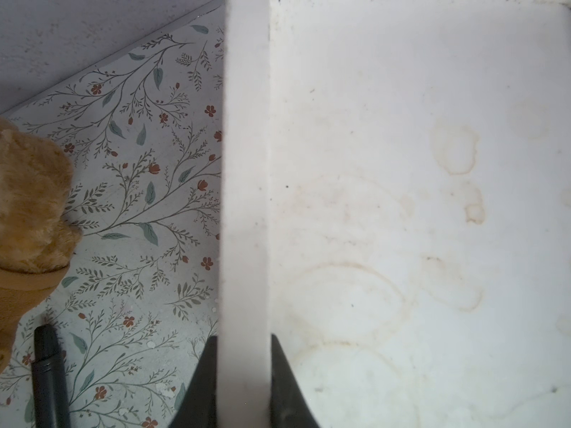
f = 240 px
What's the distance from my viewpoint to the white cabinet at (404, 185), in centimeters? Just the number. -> 11.6
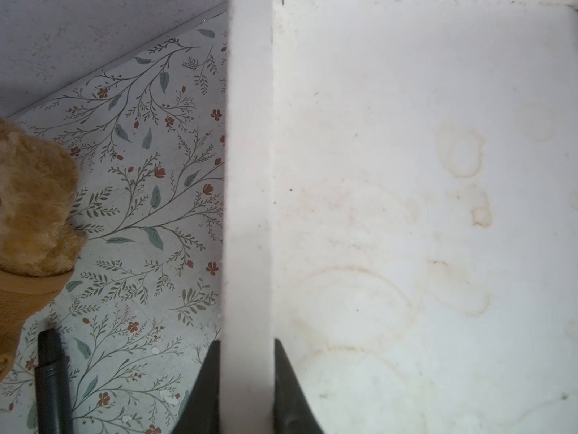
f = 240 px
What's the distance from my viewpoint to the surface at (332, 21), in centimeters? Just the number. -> 12.0
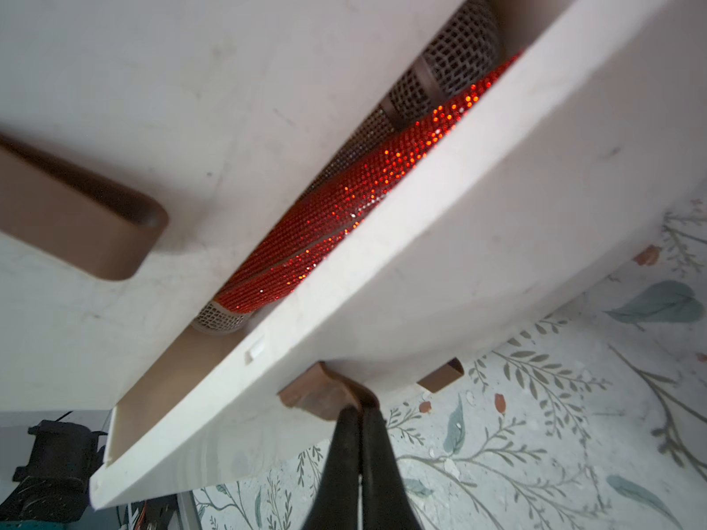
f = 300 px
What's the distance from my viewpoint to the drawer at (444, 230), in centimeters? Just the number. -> 5.5
